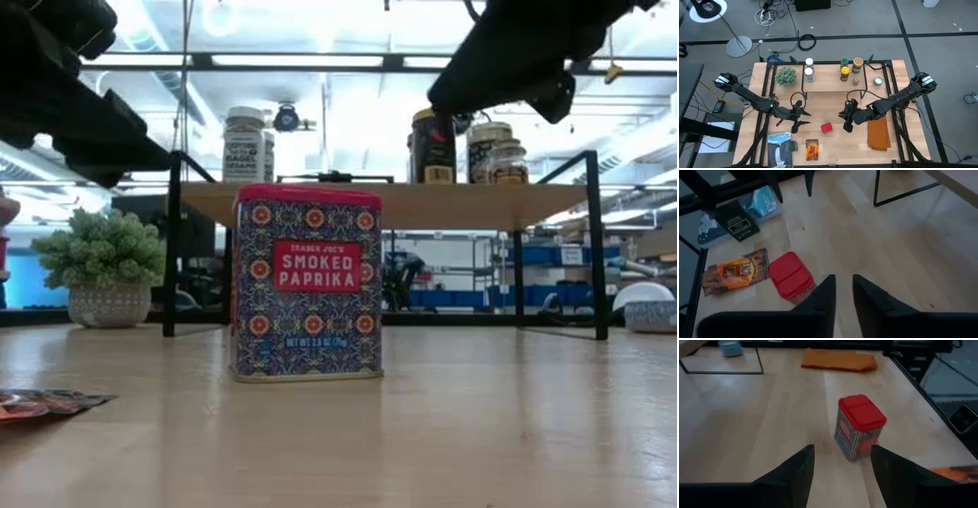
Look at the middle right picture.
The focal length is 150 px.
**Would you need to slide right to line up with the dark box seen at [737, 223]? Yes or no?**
no

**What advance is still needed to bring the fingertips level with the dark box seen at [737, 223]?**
Roughly 9.6 in.

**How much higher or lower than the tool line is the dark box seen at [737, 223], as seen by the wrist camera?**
Move 0.1 in up.

